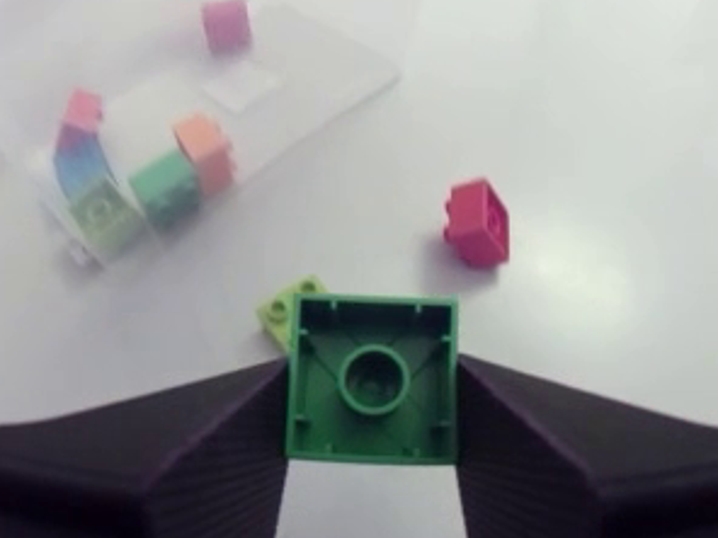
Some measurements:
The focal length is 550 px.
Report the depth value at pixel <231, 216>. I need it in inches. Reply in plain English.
It's 11.4 inches away.
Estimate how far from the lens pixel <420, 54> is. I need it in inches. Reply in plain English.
I'd say 14.2 inches.
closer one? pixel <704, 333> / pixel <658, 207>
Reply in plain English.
Pixel <704, 333>, it seems.
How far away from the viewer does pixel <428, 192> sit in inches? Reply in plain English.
Roughly 11.8 inches from the viewpoint.
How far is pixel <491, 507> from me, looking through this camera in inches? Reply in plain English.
Estimated at 3.0 inches.
